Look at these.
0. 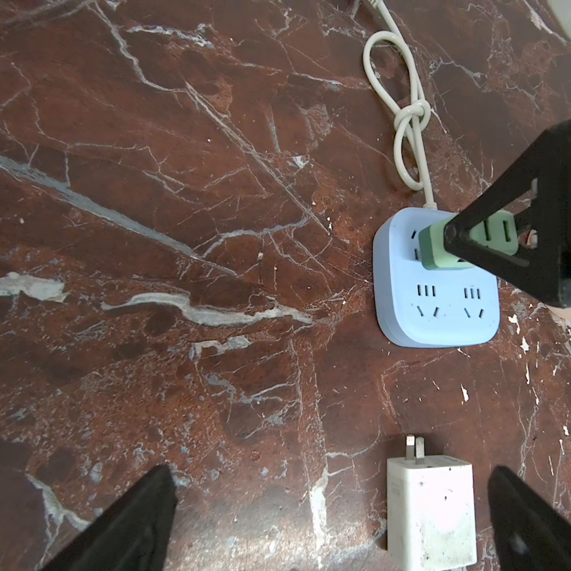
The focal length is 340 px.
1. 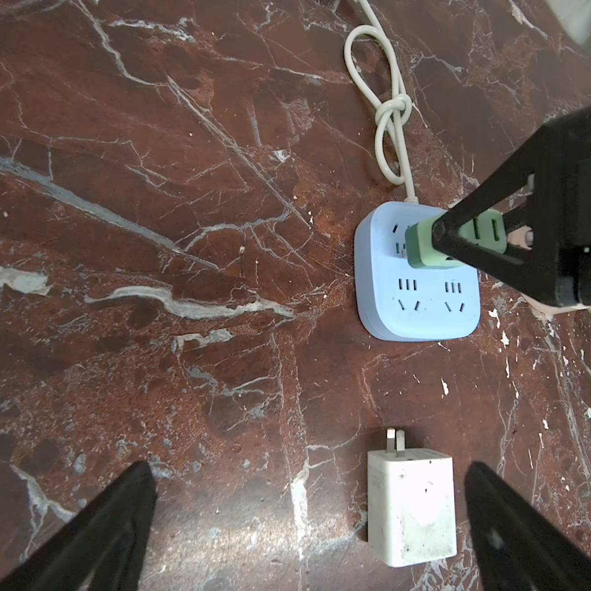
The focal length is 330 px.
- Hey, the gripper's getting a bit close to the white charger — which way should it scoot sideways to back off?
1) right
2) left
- 2
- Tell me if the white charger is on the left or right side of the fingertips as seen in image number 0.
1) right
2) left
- 1
